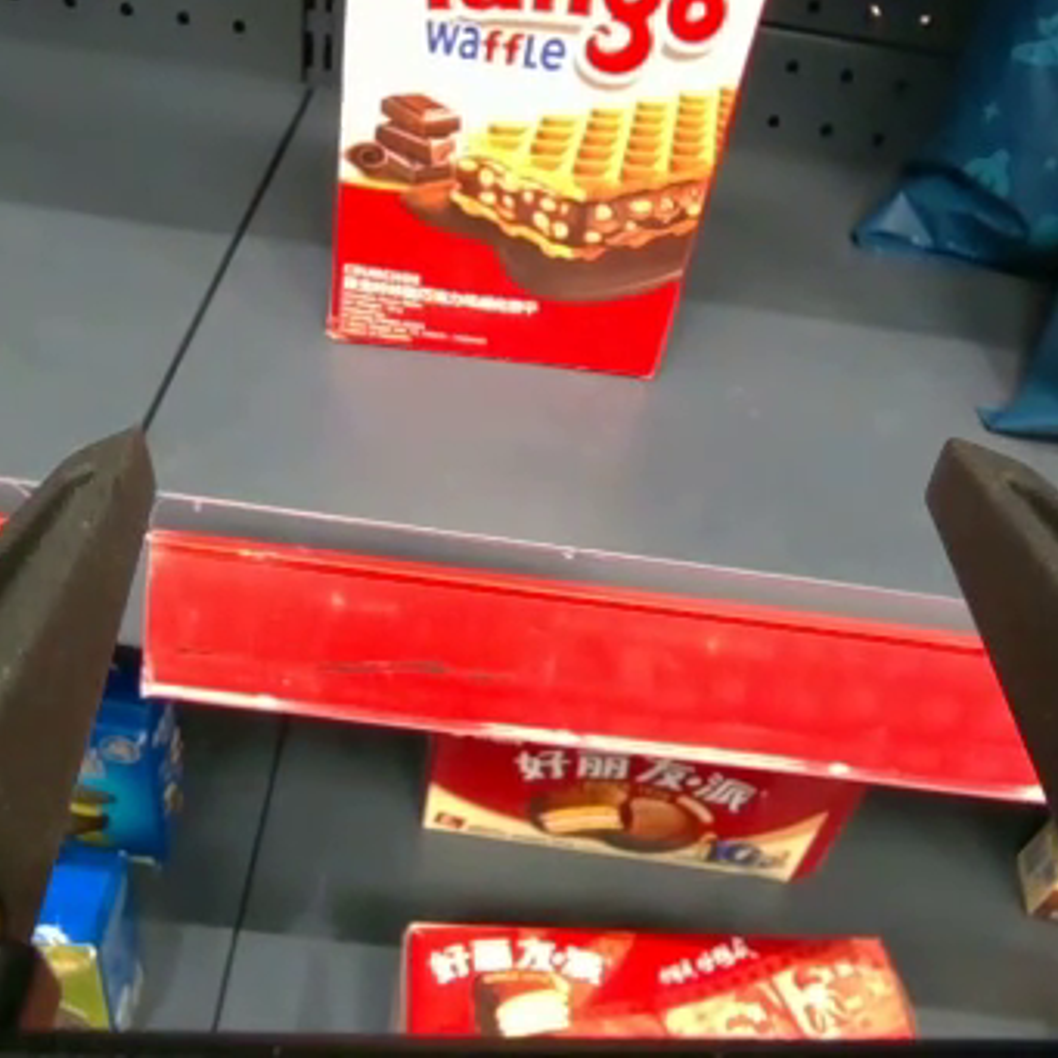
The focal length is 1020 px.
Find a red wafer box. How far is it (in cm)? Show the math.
Pixel: (497, 981)
Edge pixels: (401, 981), (898, 981)
Size in the image = 898 - 401 = 497 px
Physical size: about 25.9 cm
Distance from the camera = focal length * physical size / size in the image = 1020 * 25.9 / 497 = 53.2 cm
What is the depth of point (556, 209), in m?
0.294
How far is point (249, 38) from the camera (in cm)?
46.4
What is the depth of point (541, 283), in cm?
30.9
